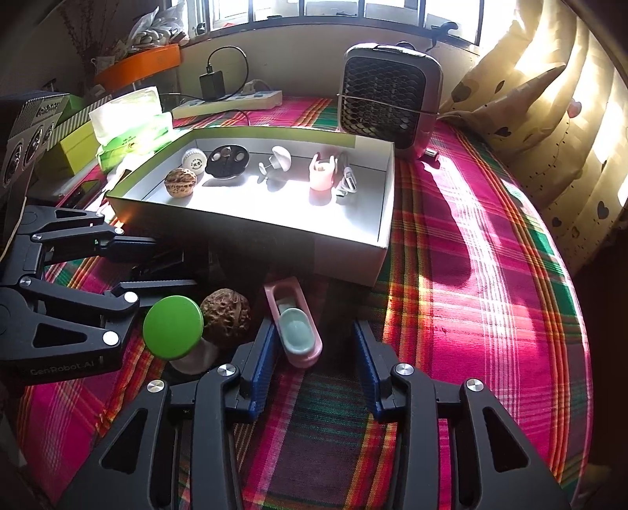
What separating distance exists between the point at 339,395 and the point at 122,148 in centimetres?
41.6

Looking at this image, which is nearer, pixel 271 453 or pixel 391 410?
pixel 391 410

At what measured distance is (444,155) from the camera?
11.15 inches

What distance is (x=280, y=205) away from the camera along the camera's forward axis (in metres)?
0.19

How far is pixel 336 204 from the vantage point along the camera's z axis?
19.3 centimetres

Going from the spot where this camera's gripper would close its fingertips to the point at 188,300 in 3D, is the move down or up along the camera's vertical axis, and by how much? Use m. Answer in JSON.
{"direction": "up", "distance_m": 0.018}

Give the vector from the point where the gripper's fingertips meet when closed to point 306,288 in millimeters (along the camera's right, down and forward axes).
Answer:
(-4, -21, 16)

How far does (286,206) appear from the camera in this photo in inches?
7.56

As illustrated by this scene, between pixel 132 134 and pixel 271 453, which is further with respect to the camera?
pixel 132 134

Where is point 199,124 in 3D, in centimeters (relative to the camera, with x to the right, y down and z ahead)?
(-21.4, -26.3, 36.6)

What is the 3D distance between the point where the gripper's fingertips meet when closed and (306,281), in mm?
32

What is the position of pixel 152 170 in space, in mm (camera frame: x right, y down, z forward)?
(-173, -100, 206)

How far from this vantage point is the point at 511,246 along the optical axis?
17.1 centimetres

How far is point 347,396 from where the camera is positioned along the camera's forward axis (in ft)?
0.35

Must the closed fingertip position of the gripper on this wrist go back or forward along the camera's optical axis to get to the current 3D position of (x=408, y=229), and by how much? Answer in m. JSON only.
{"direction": "forward", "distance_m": 0.049}

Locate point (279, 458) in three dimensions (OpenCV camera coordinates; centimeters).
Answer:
(-1.5, 9.2, 8.5)

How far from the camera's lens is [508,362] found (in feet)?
0.35

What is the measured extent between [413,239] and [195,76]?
2.459 feet

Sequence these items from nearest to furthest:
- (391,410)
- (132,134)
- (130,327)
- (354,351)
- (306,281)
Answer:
(391,410) → (130,327) → (354,351) → (306,281) → (132,134)

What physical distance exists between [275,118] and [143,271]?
329mm

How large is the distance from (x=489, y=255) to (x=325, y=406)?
0.17 meters

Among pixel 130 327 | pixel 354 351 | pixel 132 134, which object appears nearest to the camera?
pixel 130 327

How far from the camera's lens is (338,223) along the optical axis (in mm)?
179

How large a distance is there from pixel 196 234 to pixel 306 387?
121 millimetres

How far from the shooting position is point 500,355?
0.364ft

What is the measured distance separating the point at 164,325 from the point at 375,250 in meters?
0.11

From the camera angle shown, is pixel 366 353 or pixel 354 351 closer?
pixel 366 353
